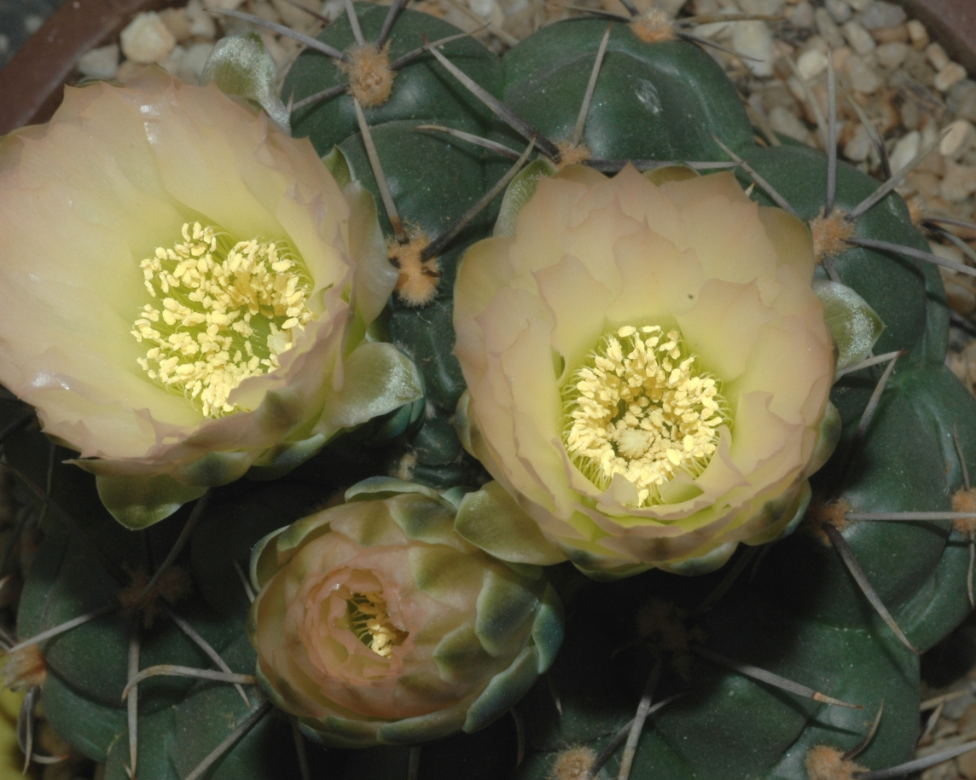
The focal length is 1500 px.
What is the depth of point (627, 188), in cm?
13.9
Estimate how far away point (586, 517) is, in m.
0.139
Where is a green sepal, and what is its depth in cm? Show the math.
Position in the image: (143, 497)
Edge pixels: (101, 499), (206, 492)
Apparent size = √((206 − 101)² + (499 − 492)²) = 105 px
Physical size ≈ 1.0 cm
Distance = focal length × physical size / apparent size = 1500 × 1.0 / 105 = 14.3 cm
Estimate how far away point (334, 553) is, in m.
0.138
